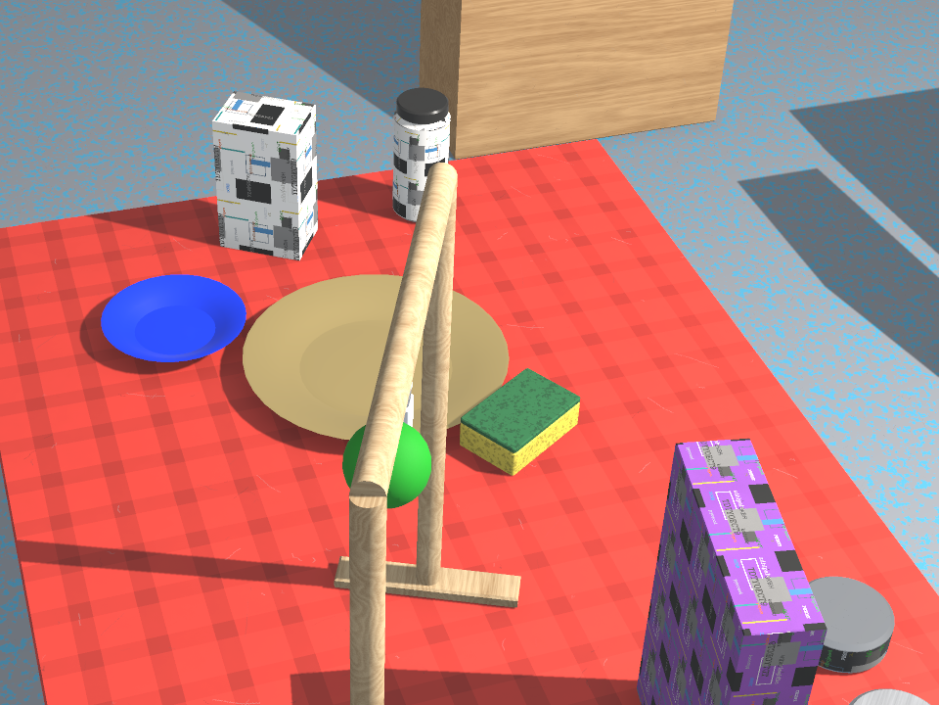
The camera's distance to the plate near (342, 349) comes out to 170 centimetres.
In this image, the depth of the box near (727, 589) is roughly 109 centimetres.
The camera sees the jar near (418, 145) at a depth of 182 centimetres.
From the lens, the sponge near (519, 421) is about 158 centimetres away.
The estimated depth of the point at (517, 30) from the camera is 326 centimetres.
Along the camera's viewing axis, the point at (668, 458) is 160 centimetres out.
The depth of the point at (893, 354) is 296 centimetres.
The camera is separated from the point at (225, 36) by 377 centimetres.
